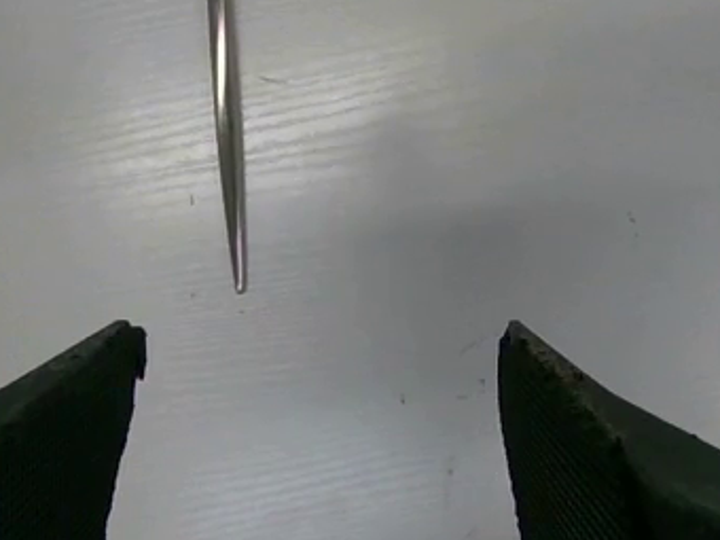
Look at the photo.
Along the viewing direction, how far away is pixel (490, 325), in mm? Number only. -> 326
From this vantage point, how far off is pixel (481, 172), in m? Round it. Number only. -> 0.32
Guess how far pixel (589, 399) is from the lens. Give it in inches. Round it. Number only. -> 4
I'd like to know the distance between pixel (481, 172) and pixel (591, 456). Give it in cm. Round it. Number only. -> 23
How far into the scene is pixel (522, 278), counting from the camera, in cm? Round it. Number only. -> 32
